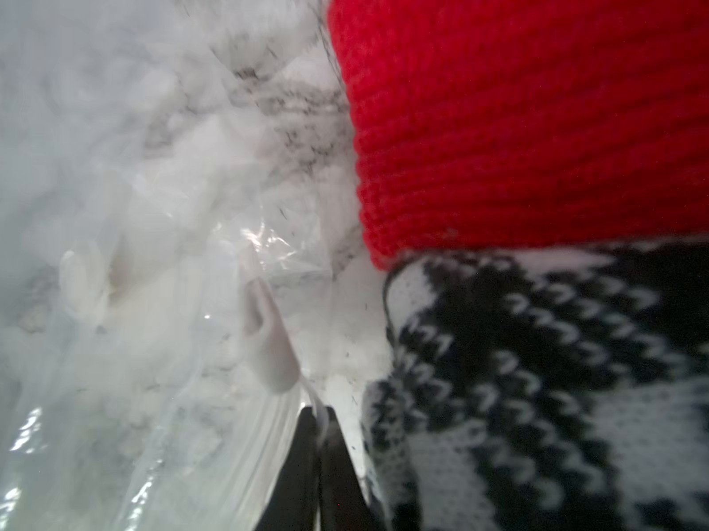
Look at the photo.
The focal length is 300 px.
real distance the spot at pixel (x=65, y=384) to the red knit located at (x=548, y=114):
311 mm
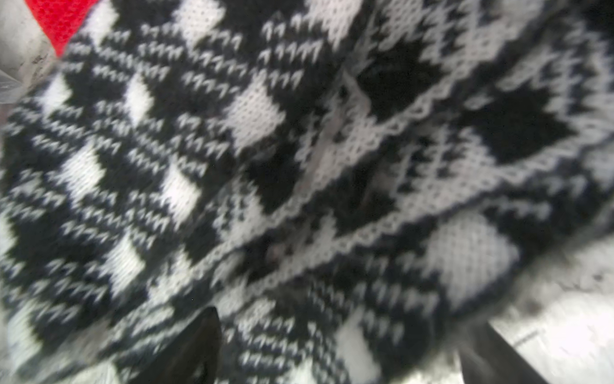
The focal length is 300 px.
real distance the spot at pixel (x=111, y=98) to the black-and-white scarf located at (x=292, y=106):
78 mm
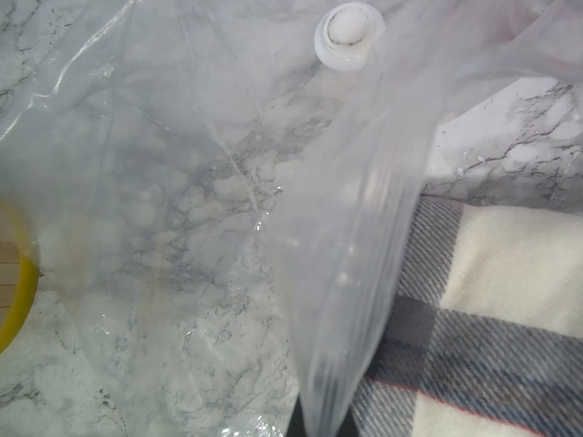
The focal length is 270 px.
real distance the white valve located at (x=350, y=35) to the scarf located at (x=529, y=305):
215 mm
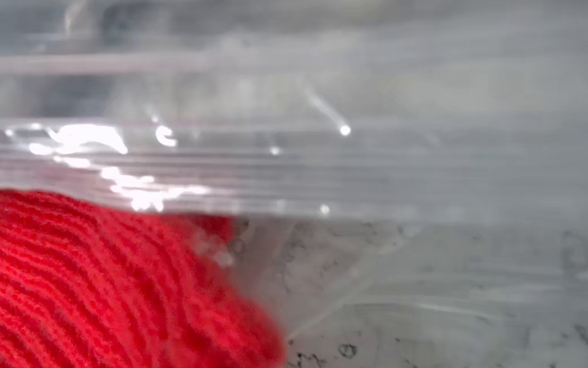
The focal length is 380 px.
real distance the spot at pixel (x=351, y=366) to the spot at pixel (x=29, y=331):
105 mm
